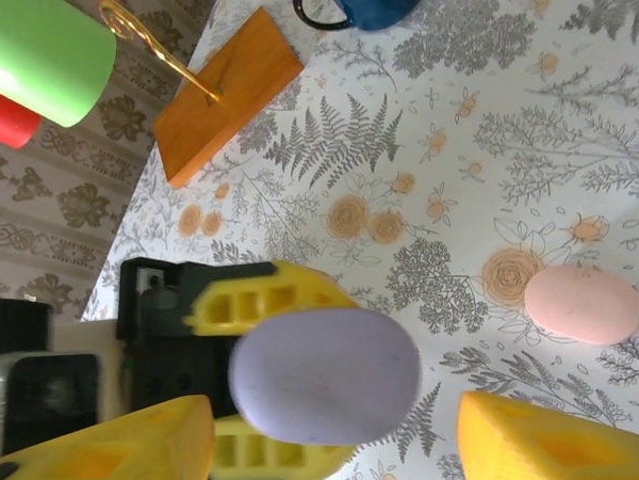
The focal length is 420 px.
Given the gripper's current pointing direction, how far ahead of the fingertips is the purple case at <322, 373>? Approx. 2.8cm
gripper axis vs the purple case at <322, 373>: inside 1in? Yes
